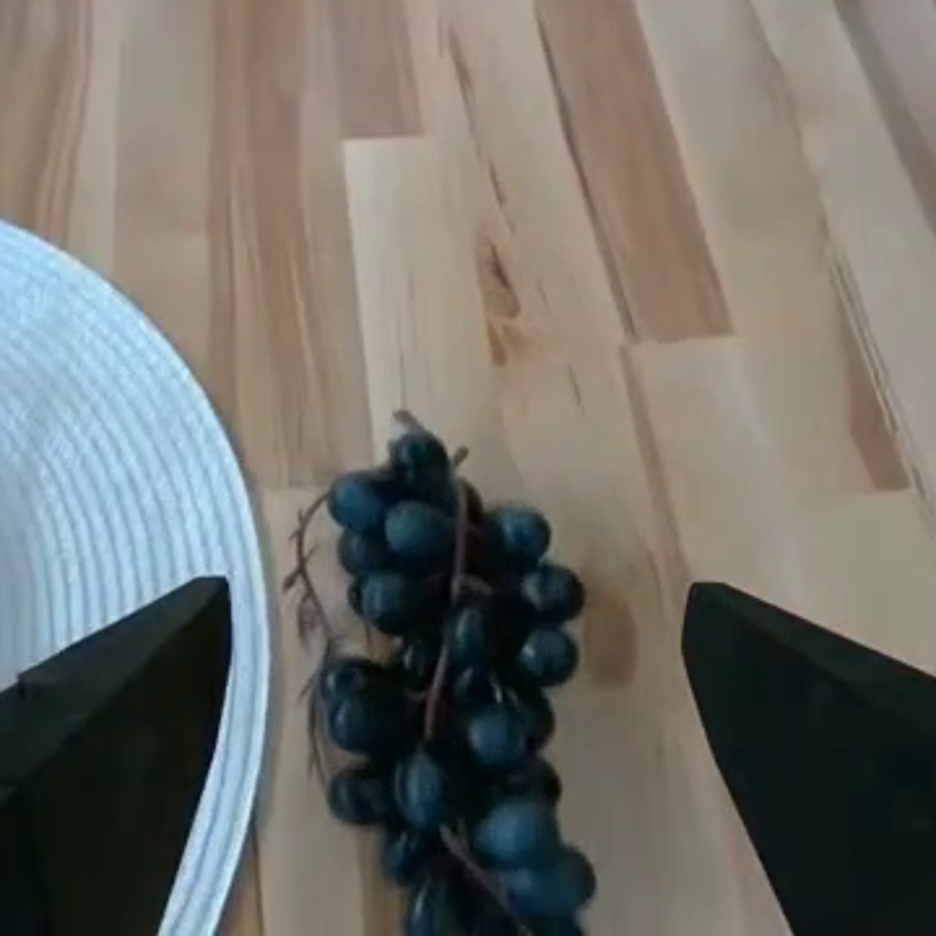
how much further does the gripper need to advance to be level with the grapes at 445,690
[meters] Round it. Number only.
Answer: 0.09
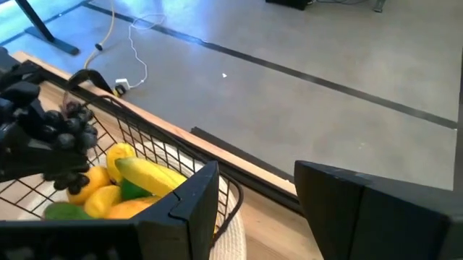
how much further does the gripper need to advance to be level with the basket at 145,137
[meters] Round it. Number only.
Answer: 0.33
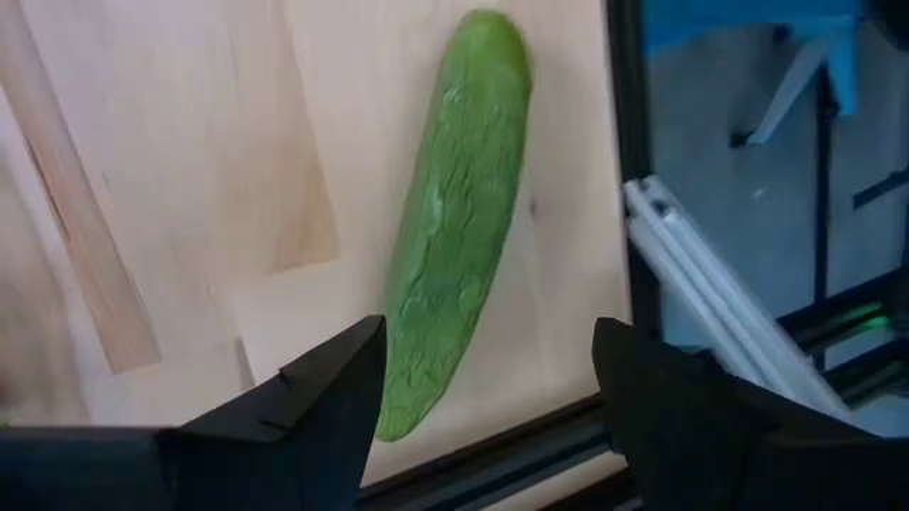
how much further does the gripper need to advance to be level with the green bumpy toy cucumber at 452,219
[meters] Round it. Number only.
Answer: 0.07
